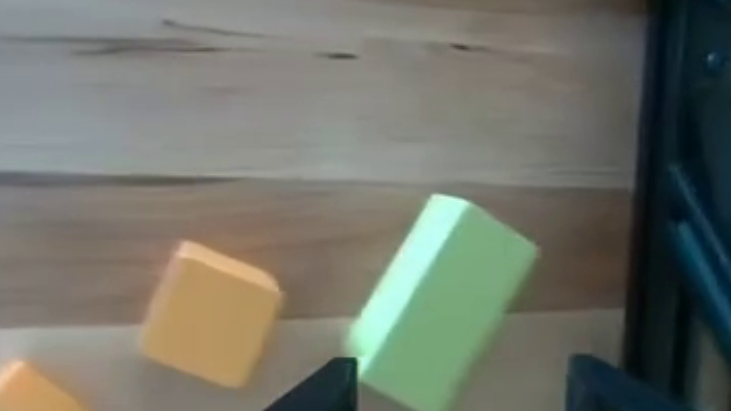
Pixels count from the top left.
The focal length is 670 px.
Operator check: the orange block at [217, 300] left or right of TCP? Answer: Left.
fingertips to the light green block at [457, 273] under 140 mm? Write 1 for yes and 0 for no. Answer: 1
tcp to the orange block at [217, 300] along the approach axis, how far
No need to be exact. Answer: 3 in.
